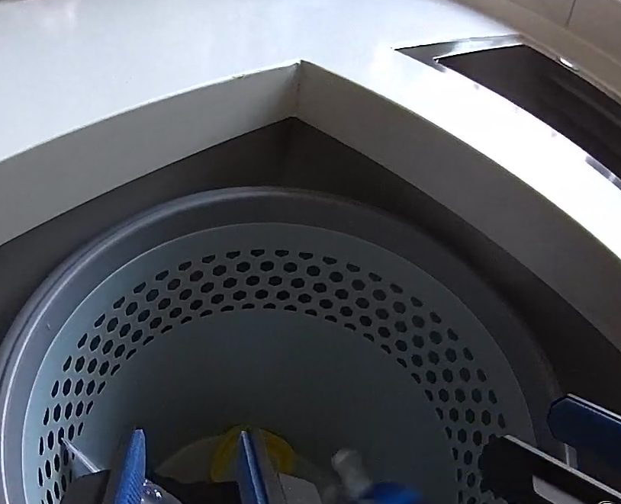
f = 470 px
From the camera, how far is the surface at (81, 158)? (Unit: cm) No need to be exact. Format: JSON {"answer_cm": 17}
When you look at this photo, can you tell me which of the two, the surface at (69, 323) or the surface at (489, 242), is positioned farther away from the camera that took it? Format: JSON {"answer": "surface at (489, 242)"}
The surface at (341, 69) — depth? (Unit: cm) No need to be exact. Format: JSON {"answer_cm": 25}
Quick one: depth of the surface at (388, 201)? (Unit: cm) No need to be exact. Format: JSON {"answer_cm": 27}
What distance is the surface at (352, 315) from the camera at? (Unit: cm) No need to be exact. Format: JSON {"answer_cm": 31}
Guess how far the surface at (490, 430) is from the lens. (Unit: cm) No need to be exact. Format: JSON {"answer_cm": 24}
